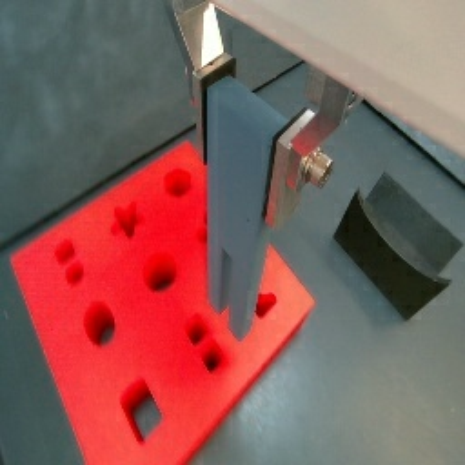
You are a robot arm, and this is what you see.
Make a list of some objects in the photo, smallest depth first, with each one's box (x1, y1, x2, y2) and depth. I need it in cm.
red foam board: [13, 143, 314, 465]; 25.4 cm
black curved block: [334, 174, 461, 320]; 39.0 cm

